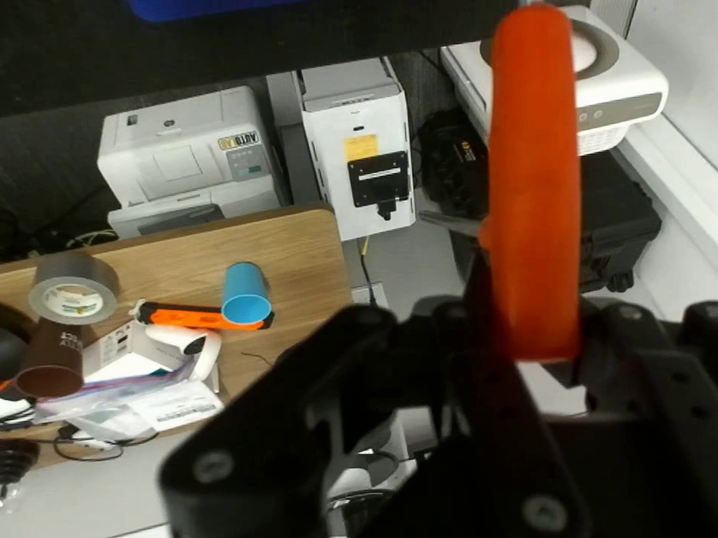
**Question:** Which has the larger distance to the camera, point (616, 507) or point (114, 55)?
**Answer:** Point (114, 55)

**Question:** What's the depth of point (304, 393) in this frame?
**Answer:** About 0.10m

**Question:** Tell me the distance from the viewpoint to point (467, 148).
**Answer:** About 1.25m

**Question:** what is distance between point (4, 176) and point (190, 109)
**Answer:** About 0.60m

**Question:** Quick one: point (4, 176) or point (190, 109), which is farther out from the camera?
**Answer:** Point (4, 176)

**Question:** What distance is point (429, 249) from the camera at?
**Answer:** About 1.46m

**Question:** What's the as-the-crow-flies distance from point (616, 507) to point (467, 148)?
**Answer:** About 1.24m

